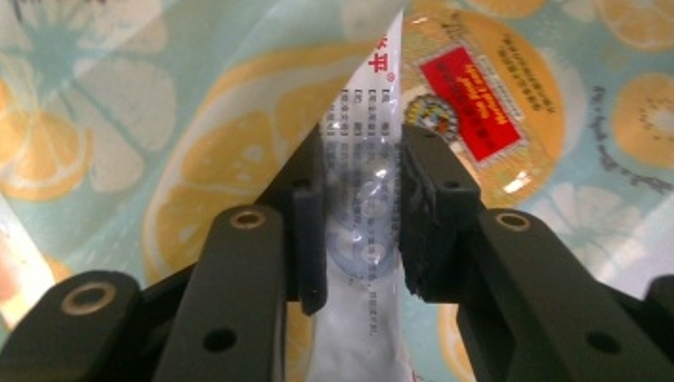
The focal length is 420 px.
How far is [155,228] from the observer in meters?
0.092

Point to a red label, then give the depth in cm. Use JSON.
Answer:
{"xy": [482, 104], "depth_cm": 13.4}

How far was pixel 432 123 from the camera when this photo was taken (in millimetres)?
130

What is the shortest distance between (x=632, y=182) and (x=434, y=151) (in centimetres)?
11.4

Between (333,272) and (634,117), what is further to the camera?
(634,117)

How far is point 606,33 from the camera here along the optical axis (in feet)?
0.572

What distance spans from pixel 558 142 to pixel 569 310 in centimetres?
9.3

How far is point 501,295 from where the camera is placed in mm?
66

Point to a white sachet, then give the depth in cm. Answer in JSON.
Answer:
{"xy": [359, 352], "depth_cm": 9.7}

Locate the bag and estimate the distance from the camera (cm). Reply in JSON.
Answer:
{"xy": [363, 211], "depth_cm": 9.4}

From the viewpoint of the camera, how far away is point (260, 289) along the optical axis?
6.0 centimetres

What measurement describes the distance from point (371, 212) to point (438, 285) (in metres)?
0.022

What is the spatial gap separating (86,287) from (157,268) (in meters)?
0.031

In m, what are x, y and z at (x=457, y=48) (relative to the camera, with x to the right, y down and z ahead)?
(0.040, -0.047, 0.138)

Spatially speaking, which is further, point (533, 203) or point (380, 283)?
point (533, 203)

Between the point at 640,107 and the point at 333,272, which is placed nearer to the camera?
the point at 333,272

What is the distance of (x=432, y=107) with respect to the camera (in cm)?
13.1

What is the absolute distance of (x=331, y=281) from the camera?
9.9 centimetres

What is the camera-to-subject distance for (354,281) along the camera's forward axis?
9.8 centimetres

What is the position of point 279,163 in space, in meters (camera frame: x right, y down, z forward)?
(-0.013, -0.006, 0.091)
